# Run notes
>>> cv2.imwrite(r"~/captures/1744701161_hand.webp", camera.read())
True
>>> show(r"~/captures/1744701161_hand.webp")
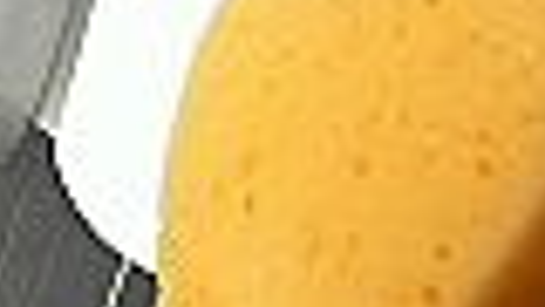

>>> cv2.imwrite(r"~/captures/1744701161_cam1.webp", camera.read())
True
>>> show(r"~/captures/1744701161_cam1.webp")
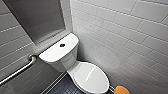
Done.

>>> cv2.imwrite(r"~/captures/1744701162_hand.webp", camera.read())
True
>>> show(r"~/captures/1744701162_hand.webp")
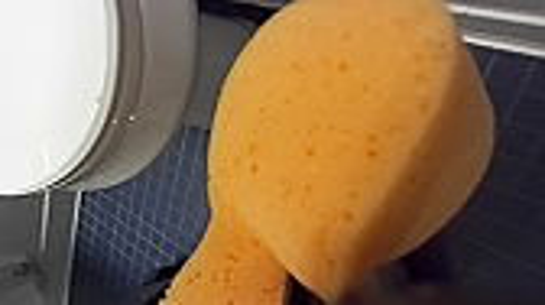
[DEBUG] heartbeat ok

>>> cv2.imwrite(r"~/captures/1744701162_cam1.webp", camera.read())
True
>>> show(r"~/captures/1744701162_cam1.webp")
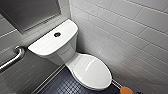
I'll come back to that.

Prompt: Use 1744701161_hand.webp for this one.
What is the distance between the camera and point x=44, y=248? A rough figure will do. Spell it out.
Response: one hundred two centimetres

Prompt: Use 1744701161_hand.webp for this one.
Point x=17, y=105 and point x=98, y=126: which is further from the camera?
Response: point x=17, y=105

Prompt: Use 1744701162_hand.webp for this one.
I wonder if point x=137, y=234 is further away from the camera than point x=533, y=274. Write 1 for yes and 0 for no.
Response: 1

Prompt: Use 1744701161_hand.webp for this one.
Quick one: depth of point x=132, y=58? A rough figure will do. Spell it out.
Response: fifty-five centimetres

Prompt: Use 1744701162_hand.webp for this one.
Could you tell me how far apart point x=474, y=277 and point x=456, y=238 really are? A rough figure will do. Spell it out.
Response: seven centimetres

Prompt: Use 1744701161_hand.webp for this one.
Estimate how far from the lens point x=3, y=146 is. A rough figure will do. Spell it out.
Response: seventy-five centimetres

